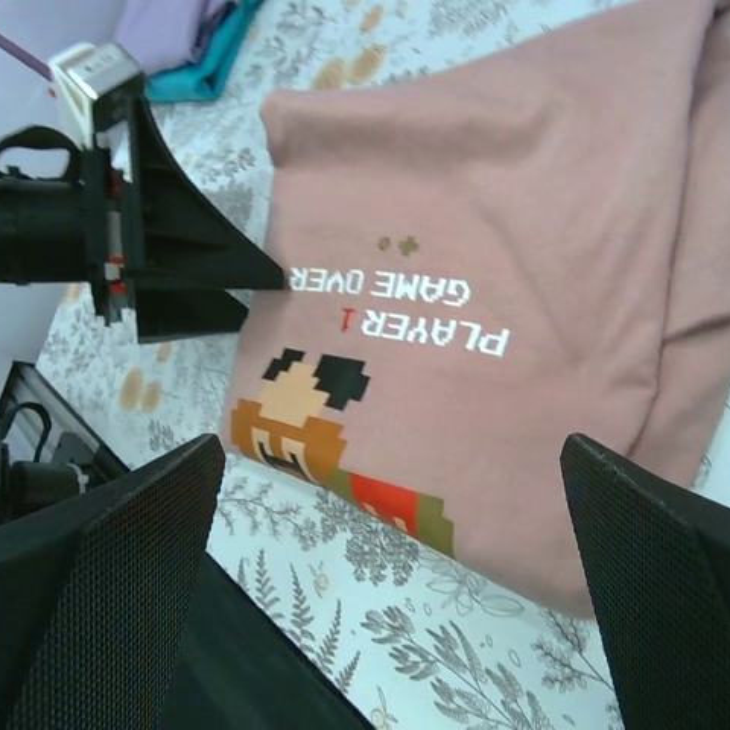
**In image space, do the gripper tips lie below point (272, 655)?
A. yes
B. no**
B.

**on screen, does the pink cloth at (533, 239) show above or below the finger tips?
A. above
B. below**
A.

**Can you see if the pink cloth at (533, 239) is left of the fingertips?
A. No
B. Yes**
A.

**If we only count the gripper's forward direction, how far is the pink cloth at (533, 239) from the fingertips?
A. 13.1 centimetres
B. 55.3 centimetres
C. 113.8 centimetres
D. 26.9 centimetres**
A.

